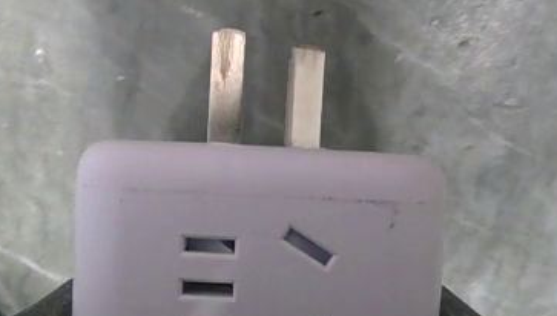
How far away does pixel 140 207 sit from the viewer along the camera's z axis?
96 millimetres

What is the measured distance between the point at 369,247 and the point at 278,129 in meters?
0.06

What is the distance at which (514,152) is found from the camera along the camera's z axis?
153mm

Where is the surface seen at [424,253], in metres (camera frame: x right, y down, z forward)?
(0.022, 0.014, 0.097)

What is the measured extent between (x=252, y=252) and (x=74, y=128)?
0.249 ft

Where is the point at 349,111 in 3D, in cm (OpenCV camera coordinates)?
(1.6, -1.0, 15.0)

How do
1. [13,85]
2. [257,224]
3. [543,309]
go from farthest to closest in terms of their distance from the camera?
[543,309], [13,85], [257,224]

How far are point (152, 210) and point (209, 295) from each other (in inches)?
0.58

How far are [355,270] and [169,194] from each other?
29 millimetres

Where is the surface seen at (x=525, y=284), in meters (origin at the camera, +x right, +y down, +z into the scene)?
(0.066, 0.034, 0.172)

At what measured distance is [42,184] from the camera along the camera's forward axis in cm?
16.2

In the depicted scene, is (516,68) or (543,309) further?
(543,309)

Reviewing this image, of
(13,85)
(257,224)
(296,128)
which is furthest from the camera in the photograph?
(13,85)

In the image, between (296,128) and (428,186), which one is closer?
(428,186)

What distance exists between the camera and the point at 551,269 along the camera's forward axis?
0.557ft

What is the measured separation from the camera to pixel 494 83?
5.73 inches

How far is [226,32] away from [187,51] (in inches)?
0.69

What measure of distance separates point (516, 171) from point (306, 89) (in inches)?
2.39

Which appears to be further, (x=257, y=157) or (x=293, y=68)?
(x=293, y=68)

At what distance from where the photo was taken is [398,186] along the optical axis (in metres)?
0.10

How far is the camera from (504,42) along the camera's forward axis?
0.14 meters

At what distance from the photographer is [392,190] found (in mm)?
96

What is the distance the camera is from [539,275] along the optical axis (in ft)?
0.56
